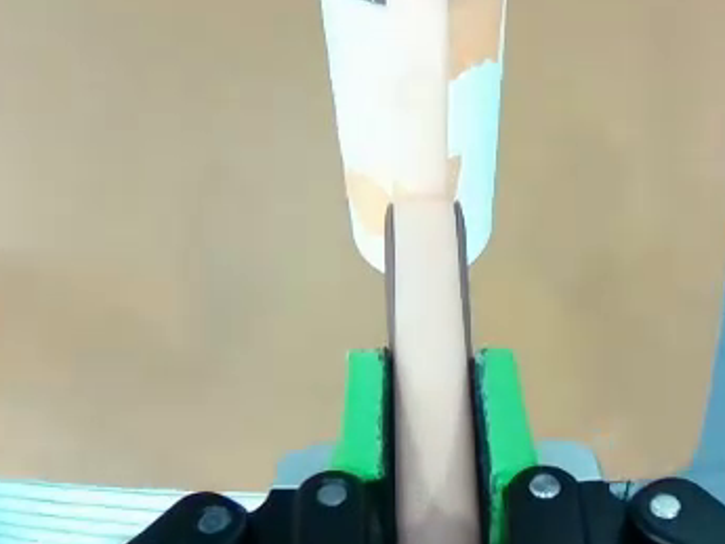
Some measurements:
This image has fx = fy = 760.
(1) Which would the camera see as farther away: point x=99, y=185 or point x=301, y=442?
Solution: Point x=301, y=442.
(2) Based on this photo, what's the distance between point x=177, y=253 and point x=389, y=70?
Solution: 0.408 meters.
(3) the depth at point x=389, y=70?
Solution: 0.158 meters.
